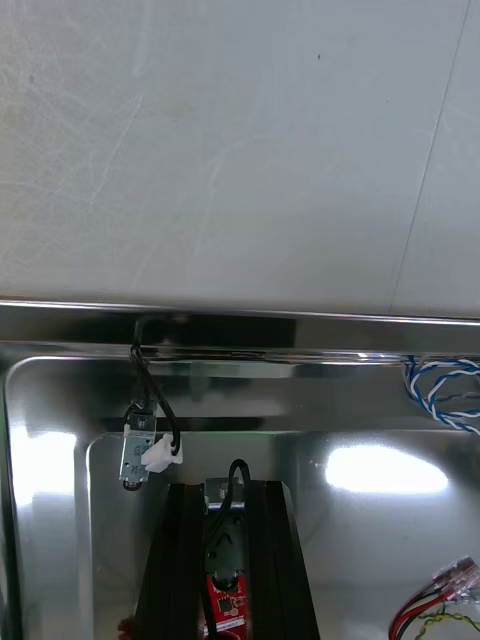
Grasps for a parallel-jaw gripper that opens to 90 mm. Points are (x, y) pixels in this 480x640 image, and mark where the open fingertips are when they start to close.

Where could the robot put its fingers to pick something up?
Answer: [[93, 437], [213, 442]]

